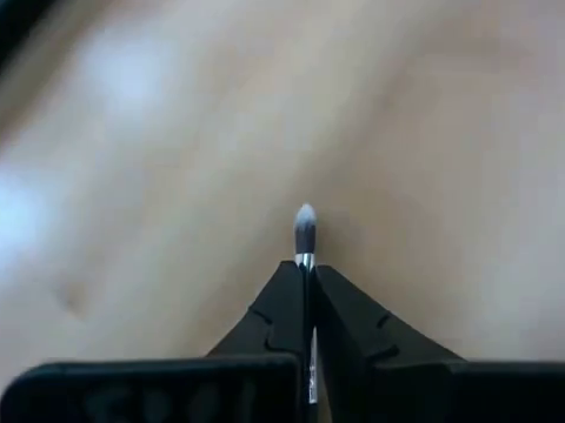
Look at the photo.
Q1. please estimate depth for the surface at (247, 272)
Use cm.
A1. 11.1

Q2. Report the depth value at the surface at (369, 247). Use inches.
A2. 4.1

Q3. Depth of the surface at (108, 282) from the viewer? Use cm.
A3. 12.1

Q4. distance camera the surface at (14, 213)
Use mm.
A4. 134

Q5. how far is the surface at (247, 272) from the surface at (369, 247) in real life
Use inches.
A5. 1.4

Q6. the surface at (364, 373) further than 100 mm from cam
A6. Nope

